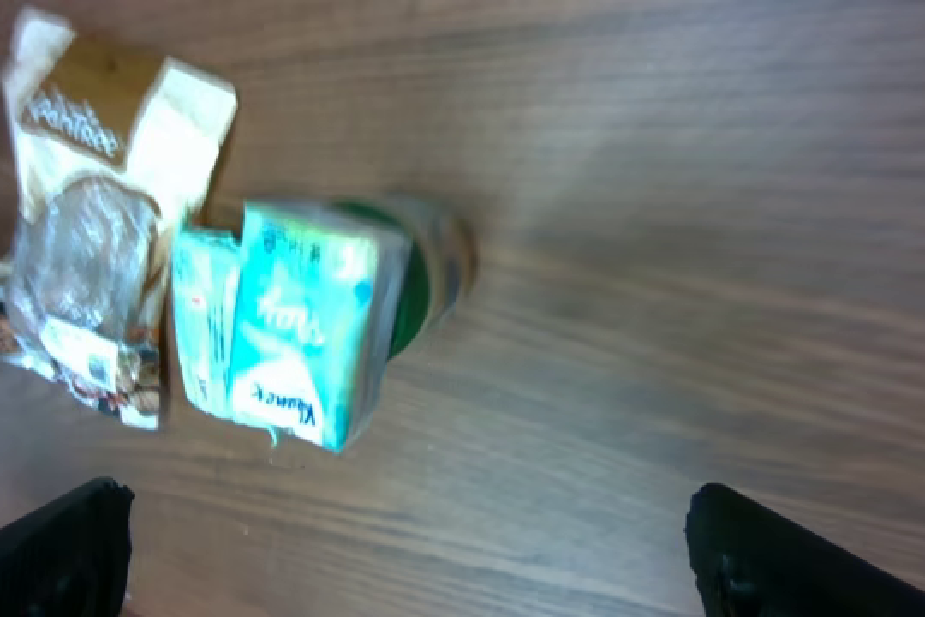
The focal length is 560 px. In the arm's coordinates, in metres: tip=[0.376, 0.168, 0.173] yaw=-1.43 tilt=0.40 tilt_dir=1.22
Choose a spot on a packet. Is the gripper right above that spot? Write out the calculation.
Packet: pixel (122, 117)
Spot straight below the gripper: (560, 292)
Offset right in the picture ≈ -0.235 m
Offset up in the picture ≈ 0.083 m
Picture right, in the arm's axes = (cos(yaw), sin(yaw)) = (cos(-1.43), sin(-1.43)) = (0.140, -0.990)
Picture up, in the arm's axes = (-sin(yaw), cos(yaw)) = (0.990, 0.140)
Move = offset right * picture right + offset up * picture up = -0.235 * (0.140, -0.990) + 0.083 * (0.990, 0.140) = (0.049, 0.244) m
Goal = tip + move = (0.376, 0.168) + (0.049, 0.244) = (0.425, 0.412) m
Length of the move = sqrt(0.049^2 + 0.244^2) = 0.249 m
Lined up (within 0.02 m)? 0.249 >= 0.02, so no
